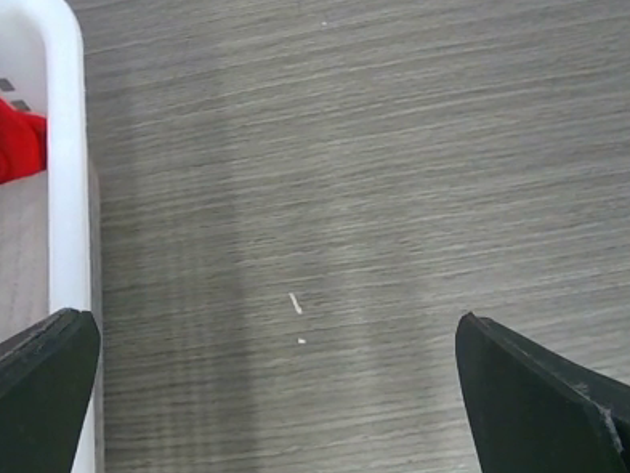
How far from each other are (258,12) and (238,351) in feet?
0.58

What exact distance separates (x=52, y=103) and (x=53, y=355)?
12.3 cm

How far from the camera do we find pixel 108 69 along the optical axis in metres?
0.34

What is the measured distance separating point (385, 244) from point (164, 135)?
0.13m

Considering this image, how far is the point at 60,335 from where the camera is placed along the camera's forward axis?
123 mm

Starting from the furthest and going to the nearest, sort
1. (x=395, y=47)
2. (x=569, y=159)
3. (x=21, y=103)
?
(x=395, y=47) → (x=569, y=159) → (x=21, y=103)

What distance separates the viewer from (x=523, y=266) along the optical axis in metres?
0.29

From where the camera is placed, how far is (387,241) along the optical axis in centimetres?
29.8

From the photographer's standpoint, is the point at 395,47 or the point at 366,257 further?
the point at 395,47

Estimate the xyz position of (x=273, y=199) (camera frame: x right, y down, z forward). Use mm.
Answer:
(-21, -18, 308)

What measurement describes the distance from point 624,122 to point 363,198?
12.7 centimetres

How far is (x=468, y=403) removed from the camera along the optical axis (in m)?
0.14

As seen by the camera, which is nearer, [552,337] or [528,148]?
[552,337]

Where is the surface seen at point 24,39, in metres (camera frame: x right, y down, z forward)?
(-0.111, -0.075, 0.236)

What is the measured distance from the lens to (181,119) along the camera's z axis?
32.4 centimetres

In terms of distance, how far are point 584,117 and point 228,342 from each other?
0.20 meters

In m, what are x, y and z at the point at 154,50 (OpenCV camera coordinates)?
(-0.086, -0.099, 0.335)

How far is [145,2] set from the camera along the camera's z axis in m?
0.34

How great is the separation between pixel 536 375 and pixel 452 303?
7.28 inches

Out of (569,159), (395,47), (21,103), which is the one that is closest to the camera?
(21,103)

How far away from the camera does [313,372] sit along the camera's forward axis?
0.29 meters

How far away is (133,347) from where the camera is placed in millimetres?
297
